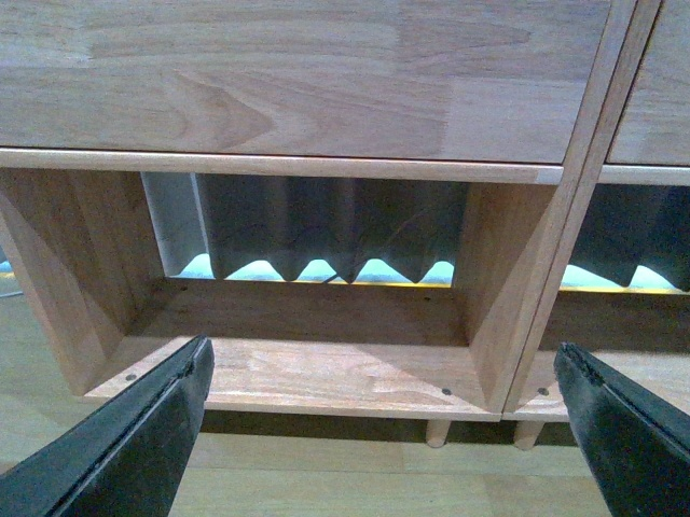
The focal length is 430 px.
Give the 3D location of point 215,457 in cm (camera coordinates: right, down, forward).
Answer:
(-20.4, 30.4, 67.4)

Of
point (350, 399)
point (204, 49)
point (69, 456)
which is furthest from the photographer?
point (350, 399)

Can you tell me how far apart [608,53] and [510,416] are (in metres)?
0.444

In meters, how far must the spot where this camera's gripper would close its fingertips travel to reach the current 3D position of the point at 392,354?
0.591

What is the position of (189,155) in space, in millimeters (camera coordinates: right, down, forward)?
(-145, -102, 399)

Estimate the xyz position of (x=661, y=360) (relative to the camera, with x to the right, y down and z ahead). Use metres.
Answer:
(0.503, 0.152, 0.677)

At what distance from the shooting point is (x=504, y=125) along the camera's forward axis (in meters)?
0.371

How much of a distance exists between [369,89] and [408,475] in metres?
0.560

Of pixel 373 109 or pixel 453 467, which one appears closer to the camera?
pixel 373 109

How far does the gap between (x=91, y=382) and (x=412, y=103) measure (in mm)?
575

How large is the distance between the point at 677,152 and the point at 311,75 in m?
0.332

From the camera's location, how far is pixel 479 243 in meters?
0.605

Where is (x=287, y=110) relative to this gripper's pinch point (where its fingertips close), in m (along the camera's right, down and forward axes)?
(-0.059, -0.155, 0.271)

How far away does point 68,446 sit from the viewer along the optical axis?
6.6 centimetres

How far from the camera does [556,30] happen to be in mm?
338

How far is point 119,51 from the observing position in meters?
0.355

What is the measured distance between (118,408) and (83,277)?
58.7 centimetres

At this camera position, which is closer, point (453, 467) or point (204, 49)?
point (204, 49)

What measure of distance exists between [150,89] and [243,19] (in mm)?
102

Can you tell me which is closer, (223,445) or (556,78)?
(556,78)

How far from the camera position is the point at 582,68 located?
35.1 cm

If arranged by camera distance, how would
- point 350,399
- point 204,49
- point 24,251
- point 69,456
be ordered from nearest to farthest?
point 69,456 < point 204,49 < point 24,251 < point 350,399

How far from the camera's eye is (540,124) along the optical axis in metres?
0.371

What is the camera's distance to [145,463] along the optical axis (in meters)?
0.074

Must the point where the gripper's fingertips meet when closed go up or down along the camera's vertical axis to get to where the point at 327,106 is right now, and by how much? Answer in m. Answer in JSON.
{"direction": "up", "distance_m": 0.158}

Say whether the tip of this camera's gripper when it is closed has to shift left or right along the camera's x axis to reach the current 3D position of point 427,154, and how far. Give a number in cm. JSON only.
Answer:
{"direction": "right", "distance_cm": 6.6}

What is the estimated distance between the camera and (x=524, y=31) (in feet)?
1.109
